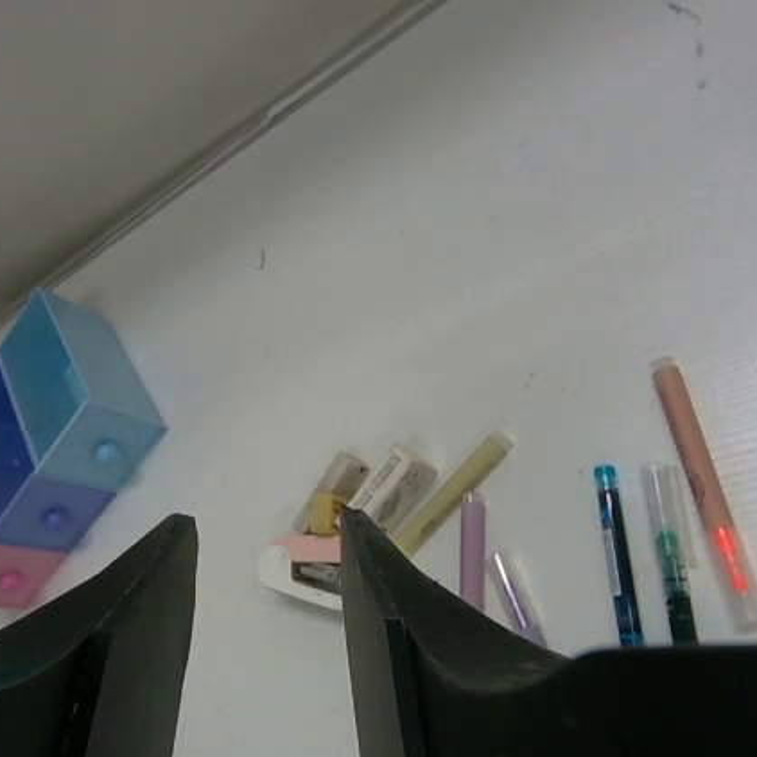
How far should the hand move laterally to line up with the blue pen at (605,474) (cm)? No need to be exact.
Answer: 15 right
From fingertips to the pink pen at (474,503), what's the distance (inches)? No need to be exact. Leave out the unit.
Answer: 9
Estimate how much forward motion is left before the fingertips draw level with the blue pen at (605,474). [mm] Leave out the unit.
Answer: 112
